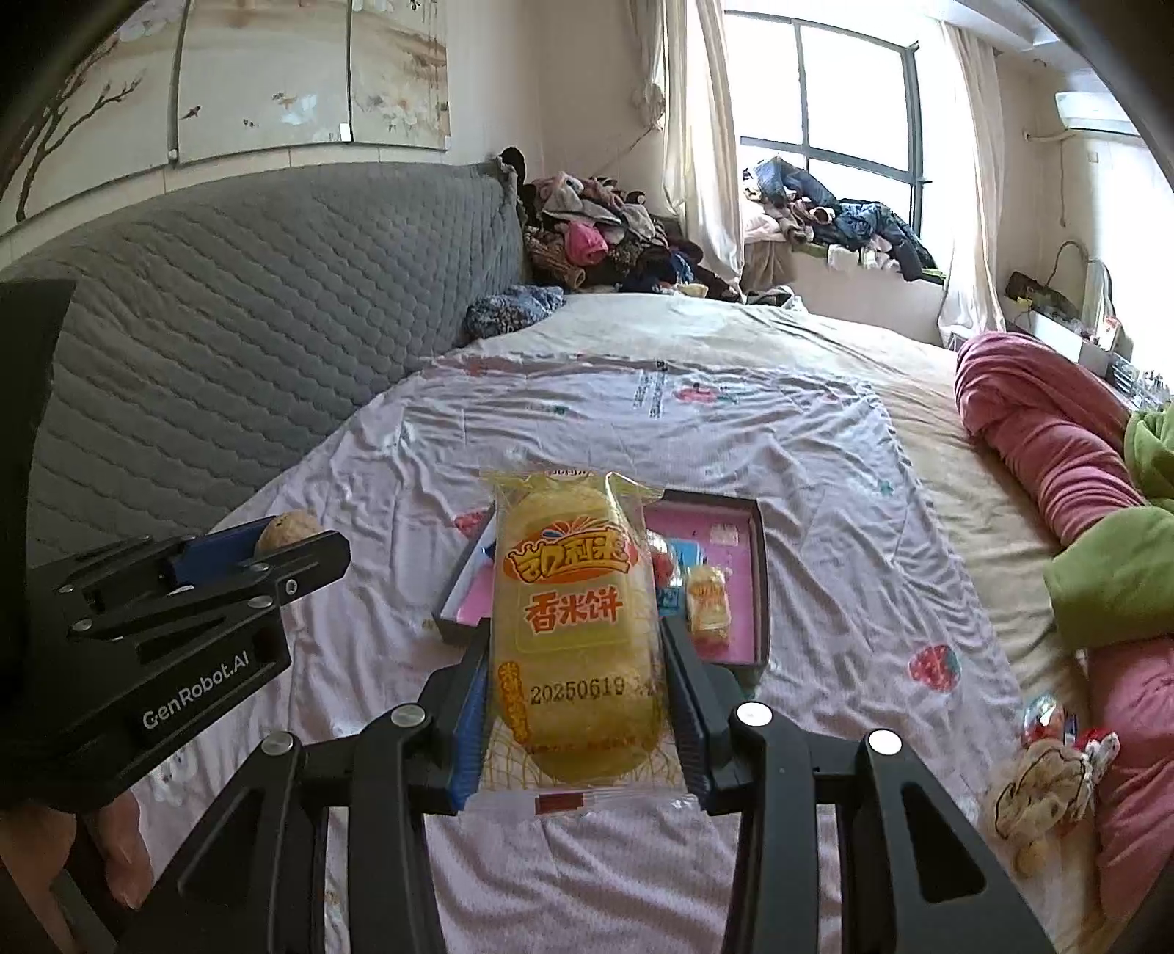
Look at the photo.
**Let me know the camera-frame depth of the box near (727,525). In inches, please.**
20.0

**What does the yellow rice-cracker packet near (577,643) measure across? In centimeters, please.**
4.0

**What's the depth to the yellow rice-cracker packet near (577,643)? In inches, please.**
3.8

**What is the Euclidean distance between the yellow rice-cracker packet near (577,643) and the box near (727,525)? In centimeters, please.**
44.6

